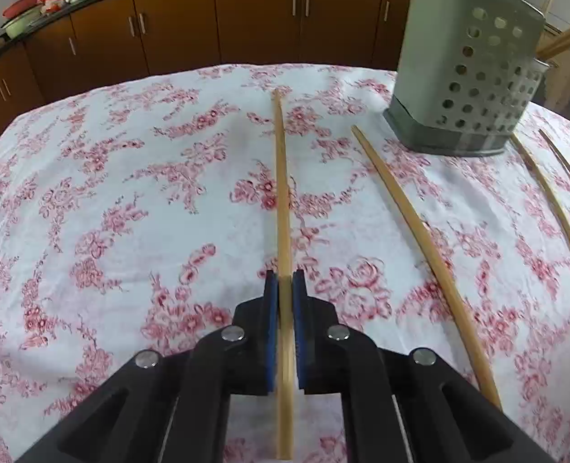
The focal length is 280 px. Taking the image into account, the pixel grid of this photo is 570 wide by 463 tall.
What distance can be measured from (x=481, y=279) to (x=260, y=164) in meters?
0.16

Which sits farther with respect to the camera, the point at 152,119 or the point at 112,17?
the point at 112,17

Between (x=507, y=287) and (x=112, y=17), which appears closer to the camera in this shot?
(x=507, y=287)

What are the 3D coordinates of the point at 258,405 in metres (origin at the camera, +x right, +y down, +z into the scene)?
(-0.011, 0.074, 0.101)

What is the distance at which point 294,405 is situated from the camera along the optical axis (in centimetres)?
10.1

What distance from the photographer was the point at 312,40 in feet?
3.55

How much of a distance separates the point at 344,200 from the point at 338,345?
10.7 centimetres

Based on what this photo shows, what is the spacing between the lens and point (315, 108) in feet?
0.73

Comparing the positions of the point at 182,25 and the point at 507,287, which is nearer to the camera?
the point at 507,287

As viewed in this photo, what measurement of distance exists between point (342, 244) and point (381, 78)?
0.23 metres

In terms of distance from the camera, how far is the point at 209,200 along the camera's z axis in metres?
0.16

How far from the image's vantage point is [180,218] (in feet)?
0.51

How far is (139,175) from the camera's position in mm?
174

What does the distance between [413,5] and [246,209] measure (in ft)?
0.62

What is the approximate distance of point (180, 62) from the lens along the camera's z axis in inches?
43.69

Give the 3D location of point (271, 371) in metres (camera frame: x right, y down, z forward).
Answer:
(-0.003, 0.038, 0.068)

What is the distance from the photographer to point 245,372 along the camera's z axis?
0.07 m

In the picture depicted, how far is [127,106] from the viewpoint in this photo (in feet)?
0.75

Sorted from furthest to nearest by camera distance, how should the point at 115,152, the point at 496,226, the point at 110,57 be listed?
1. the point at 110,57
2. the point at 115,152
3. the point at 496,226

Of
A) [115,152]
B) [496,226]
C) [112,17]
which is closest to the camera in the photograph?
[496,226]

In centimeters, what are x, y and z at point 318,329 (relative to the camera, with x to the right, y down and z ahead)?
(1.0, 3.0, 8.0)

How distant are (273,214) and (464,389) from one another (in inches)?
5.04

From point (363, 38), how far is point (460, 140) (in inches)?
49.52
